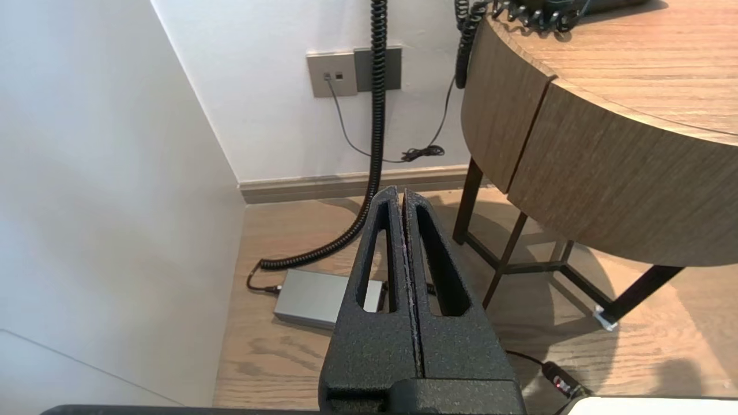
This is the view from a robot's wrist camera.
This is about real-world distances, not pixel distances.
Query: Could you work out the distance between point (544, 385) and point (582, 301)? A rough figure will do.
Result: Roughly 20 cm in a straight line.
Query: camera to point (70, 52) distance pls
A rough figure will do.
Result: 39 cm.
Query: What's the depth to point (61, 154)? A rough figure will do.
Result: 37 cm from the camera.
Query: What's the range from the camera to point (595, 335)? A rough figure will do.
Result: Around 71 cm.
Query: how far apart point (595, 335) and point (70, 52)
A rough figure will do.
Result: Somewhere around 92 cm.
